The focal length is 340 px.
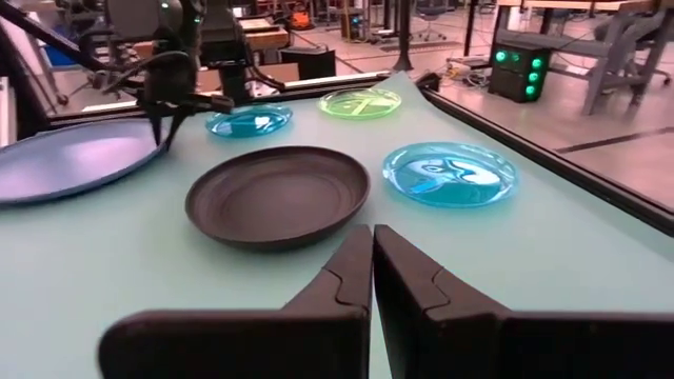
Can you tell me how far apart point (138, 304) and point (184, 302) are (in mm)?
37

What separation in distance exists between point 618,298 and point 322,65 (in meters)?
2.46

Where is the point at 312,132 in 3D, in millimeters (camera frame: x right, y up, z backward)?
(-41, 95, -564)

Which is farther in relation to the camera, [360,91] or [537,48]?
[537,48]

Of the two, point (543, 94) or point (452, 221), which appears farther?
point (543, 94)

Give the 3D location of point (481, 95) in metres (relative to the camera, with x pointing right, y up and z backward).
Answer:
(1.651, 1.080, -3.875)

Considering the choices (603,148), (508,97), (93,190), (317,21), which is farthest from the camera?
(317,21)

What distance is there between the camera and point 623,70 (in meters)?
3.47

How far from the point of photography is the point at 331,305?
60 millimetres

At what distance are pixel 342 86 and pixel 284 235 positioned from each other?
50.9 centimetres

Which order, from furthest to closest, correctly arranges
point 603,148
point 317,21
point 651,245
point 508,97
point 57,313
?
point 317,21 → point 508,97 → point 603,148 → point 651,245 → point 57,313

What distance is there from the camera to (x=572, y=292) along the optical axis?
26.4cm

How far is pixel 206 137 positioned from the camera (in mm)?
563

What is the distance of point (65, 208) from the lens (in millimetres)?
394

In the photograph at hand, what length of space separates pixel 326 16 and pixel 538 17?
267.7cm

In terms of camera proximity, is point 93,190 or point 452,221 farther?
point 93,190

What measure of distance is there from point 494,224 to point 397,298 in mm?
300

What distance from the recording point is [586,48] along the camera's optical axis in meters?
3.34

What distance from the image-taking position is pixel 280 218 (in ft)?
1.17

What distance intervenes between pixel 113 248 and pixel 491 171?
424 mm

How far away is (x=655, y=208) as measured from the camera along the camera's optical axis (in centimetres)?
33.6

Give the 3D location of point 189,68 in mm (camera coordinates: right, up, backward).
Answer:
(-192, 157, -441)

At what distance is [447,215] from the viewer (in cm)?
35.6
